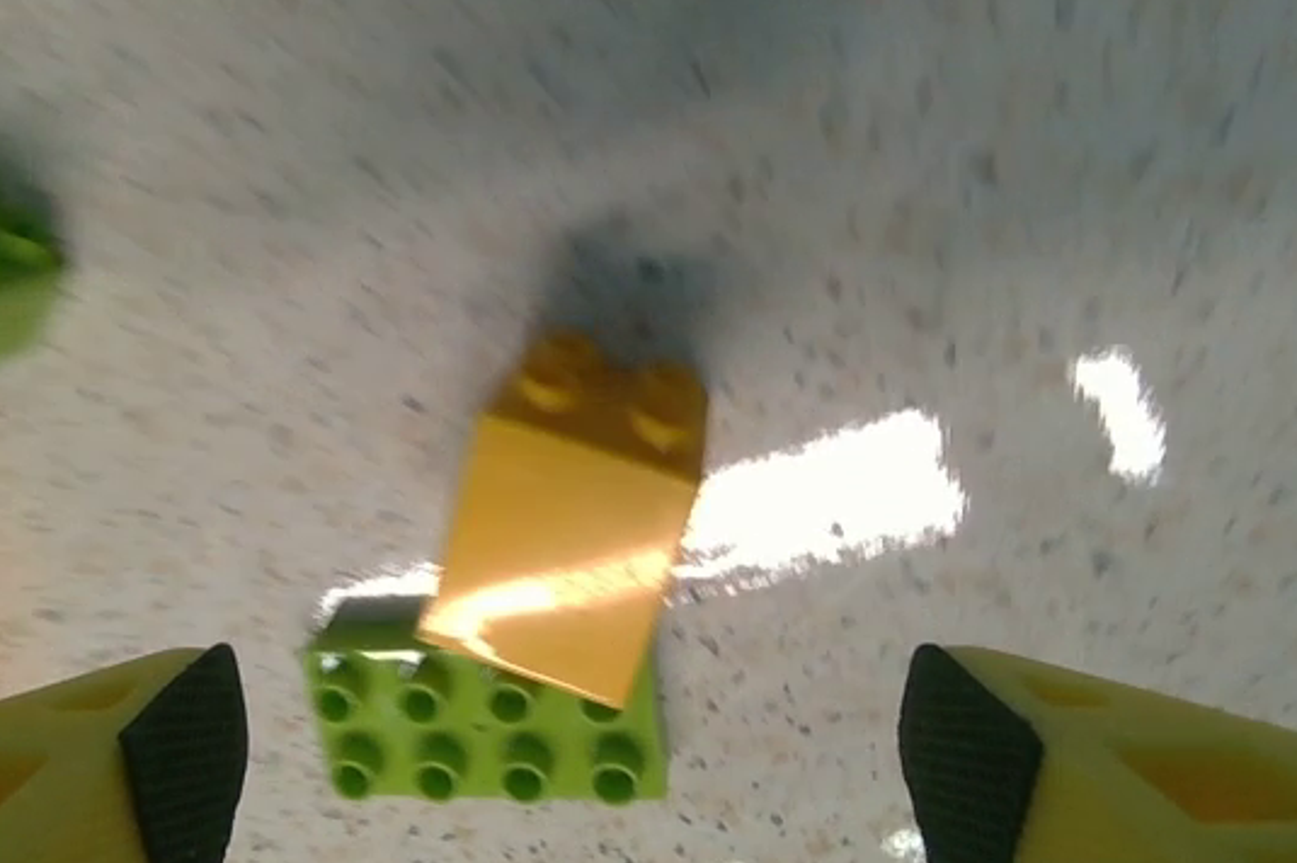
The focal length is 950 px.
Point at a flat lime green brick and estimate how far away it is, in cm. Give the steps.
Pixel: (488, 728)
Edge pixels: (308, 696), (662, 701)
Apparent span = √((662 - 308)² + (701 - 696)²) = 354 px
Actual span ≈ 6.4 cm
Depth = focal length × actual span / apparent span = 950 × 6.4 / 354 = 17.2 cm
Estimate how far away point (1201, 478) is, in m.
0.142
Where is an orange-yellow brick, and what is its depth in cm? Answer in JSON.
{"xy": [573, 532], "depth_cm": 12.8}
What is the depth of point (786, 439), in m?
0.152
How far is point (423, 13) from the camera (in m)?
0.143
